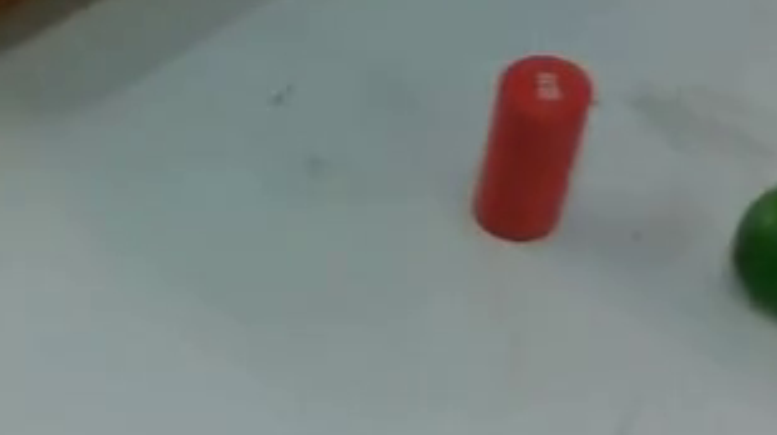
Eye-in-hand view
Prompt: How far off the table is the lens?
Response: It's 15.0 in up.

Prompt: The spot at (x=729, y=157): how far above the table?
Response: Its height is 0.0 in.

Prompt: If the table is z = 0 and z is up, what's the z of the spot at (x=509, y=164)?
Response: It's 1.4 in up.

